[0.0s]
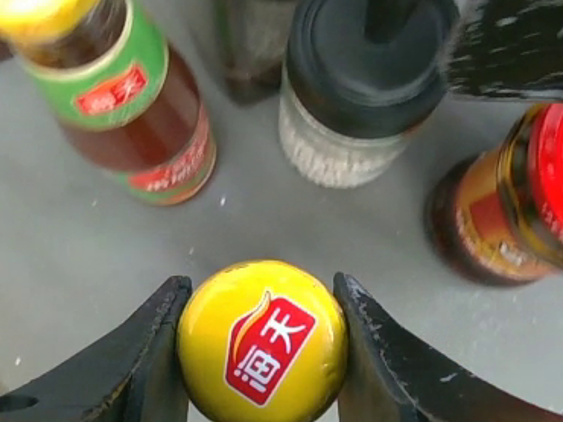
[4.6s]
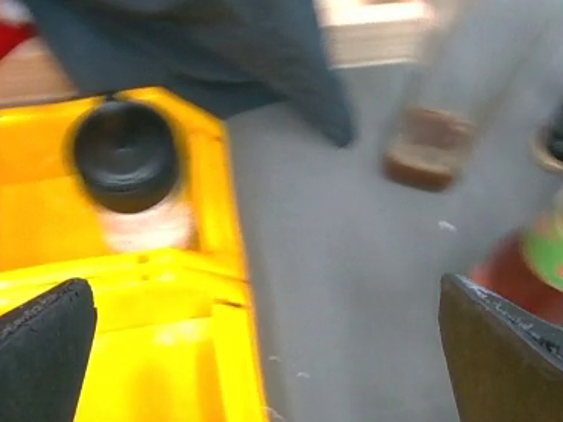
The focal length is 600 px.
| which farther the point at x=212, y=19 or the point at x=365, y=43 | The point at x=365, y=43 |
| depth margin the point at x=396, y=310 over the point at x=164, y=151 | 8 cm |
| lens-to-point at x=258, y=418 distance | 33 cm |
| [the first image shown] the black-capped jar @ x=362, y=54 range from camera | 20 cm |
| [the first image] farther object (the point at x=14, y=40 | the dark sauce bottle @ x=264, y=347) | The point at x=14, y=40 |
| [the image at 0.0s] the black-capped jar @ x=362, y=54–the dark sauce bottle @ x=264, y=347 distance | 13 cm |
